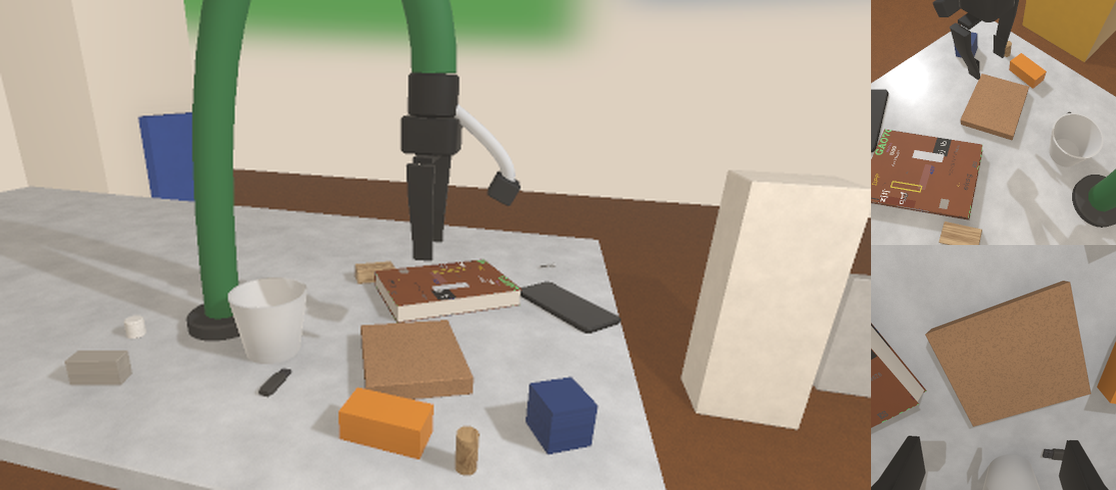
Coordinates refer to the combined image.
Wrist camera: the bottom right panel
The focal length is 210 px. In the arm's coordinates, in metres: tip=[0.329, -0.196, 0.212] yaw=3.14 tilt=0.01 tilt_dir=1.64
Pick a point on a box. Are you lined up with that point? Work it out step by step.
Box: pixel (1015, 355)
Spot straight below the gripper: (995, 353)
Offset right in the picture ≈ 0.018 m
Offset up in the picture ≈ -0.001 m
Picture right, in the arm's axes = (cos(yaw), sin(yaw)) = (cos(3.14), sin(3.14)) = (-1.000, 0.002)
Picture up, in the arm's axes = (-sin(yaw), cos(yaw)) = (-0.002, -1.000)
Move = offset right × picture right + offset up × picture up = 0.018 × (-1.000, 0.002) + (-0.001) × (-0.002, -1.000) = (-0.018, 0.001) m
New position = tip + move = (0.329, -0.196) + (-0.018, 0.001) = (0.311, -0.195) m
Distance to move = √((-0.018)² + 0.001²) = 0.018 m
Lined up (within 0.02 m)? 0.018 < 0.02, so yes
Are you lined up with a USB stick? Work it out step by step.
USB stick: pixel (1053, 453)
Spot straight below the gripper: (995, 353)
Offset right in the picture ≈ 0.079 m
Offset up in the picture ≈ -0.145 m
Picture right, in the arm's axes = (cos(yaw), sin(yaw)) = (cos(3.14), sin(3.14)) = (-1.000, 0.002)
Picture up, in the arm's axes = (-sin(yaw), cos(yaw)) = (-0.002, -1.000)
Move = offset right × picture right + offset up × picture up = 0.079 × (-1.000, 0.002) + (-0.145) × (-0.002, -1.000) = (-0.079, 0.145) m
New position = tip + move = (0.329, -0.196) + (-0.079, 0.145) = (0.250, -0.051) m
Distance to move = √((-0.079)² + 0.145²) = 0.165 m
Lined up (within 0.02 m)? 0.165 ≥ 0.02, so no
